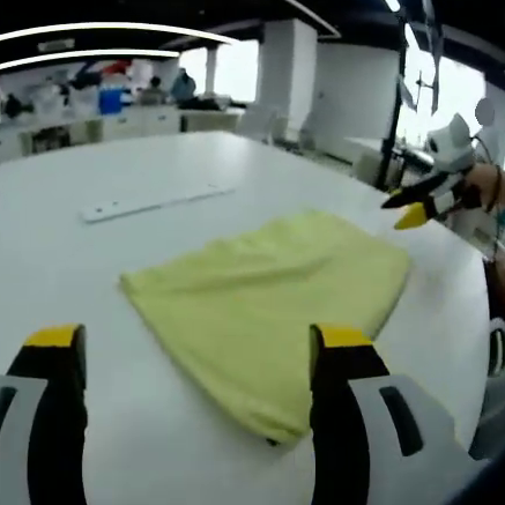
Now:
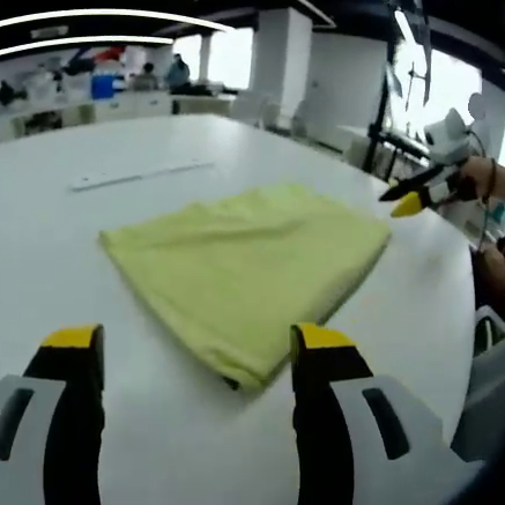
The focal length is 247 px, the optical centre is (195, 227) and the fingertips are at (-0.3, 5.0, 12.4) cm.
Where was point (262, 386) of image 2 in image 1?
[297, 439]
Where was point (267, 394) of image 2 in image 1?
[300, 446]
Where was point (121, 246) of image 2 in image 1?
[145, 293]
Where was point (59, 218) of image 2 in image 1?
[73, 255]
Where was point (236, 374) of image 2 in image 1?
[275, 434]
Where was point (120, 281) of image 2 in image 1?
[146, 331]
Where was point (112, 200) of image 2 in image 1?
[129, 235]
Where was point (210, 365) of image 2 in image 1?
[249, 427]
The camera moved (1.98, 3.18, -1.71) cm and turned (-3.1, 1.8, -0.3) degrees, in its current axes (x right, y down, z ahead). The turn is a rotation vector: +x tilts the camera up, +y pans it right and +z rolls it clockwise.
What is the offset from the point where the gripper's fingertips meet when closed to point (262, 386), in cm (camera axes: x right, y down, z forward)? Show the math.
In image 1: (297, 439)
Lens distortion: too large to triangulate
Depth by eye ≈ 14.0 cm
Right of the camera ≈ 4.6 cm
Down from the camera ≈ 11.0 cm
Offset = (right, down, depth) − fingertips = (4.6, 11.0, 14.0) − (-0.3, 5.0, 12.4) = (4.9, 6.0, 1.6) cm
Between the fingers? no
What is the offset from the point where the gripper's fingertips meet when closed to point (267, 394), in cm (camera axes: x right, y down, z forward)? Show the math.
In image 1: (300, 446)
Lens distortion: too large to triangulate
Depth by eye ≈ 13.4 cm
Right of the camera ≈ 4.9 cm
Down from the camera ≈ 11.4 cm
Offset = (right, down, depth) − fingertips = (4.9, 11.4, 13.4) − (-0.3, 5.0, 12.4) = (5.2, 6.4, 1.0) cm
Between the fingers? no
